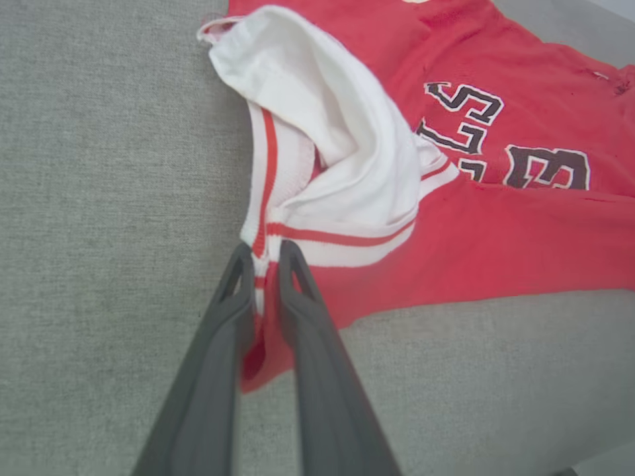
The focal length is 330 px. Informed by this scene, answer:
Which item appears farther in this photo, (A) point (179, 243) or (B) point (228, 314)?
(A) point (179, 243)

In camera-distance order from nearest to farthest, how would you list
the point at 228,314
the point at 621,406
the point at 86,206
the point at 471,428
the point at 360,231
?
the point at 228,314 < the point at 360,231 < the point at 86,206 < the point at 471,428 < the point at 621,406

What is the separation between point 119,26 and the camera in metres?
0.167

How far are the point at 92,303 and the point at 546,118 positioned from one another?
34.2 cm

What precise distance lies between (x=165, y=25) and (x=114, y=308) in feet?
0.532

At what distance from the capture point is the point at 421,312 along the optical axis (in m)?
0.205

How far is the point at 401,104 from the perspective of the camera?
20.9cm

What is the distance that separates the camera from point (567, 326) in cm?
25.7

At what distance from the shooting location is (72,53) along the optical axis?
15.4 cm

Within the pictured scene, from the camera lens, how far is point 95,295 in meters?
0.139

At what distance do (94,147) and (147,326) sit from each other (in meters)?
0.093

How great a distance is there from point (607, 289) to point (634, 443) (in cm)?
13.4

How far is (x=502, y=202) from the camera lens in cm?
22.9

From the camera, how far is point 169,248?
0.506ft

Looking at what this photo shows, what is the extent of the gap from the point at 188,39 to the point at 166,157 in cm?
7.8

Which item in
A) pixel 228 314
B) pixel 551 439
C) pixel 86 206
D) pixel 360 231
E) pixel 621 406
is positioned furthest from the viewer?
pixel 621 406

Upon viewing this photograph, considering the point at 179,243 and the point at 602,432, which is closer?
the point at 179,243

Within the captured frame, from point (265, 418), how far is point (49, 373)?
0.331 feet

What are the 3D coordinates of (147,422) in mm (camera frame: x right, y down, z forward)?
(-77, 84, 140)

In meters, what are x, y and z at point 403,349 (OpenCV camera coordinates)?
(0.049, 0.065, 0.197)

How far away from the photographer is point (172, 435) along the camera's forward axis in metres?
0.052

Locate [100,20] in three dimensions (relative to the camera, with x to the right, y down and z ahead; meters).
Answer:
(-0.122, -0.123, 0.164)

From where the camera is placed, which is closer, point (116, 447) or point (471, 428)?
point (116, 447)
